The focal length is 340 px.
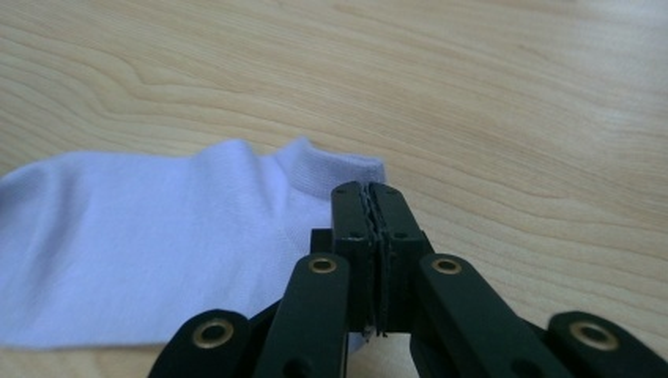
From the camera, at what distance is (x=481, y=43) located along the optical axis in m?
0.192

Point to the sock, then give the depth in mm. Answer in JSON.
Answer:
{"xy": [158, 237], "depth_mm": 124}

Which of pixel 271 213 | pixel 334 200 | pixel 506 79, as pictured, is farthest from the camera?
pixel 506 79

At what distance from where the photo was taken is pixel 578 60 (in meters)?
0.181

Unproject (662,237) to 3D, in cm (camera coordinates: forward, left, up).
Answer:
(12.9, -12.5, -1.8)

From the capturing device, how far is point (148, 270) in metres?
0.115

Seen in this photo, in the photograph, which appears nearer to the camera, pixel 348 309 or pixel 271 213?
pixel 348 309

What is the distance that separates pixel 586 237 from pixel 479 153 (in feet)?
0.171

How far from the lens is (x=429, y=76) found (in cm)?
18.1

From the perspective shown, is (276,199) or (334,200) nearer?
(334,200)

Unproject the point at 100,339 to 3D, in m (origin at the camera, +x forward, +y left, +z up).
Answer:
(0.120, 0.082, -0.053)

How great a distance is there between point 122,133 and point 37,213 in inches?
2.04

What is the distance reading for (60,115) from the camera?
18.1cm

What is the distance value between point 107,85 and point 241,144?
0.106 meters

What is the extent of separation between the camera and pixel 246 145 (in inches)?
5.81

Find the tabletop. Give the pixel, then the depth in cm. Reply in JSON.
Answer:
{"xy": [511, 118], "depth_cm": 16.3}

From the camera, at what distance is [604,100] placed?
6.53 inches

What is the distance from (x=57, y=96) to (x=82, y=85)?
0.014 meters

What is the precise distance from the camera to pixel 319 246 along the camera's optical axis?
0.280 feet
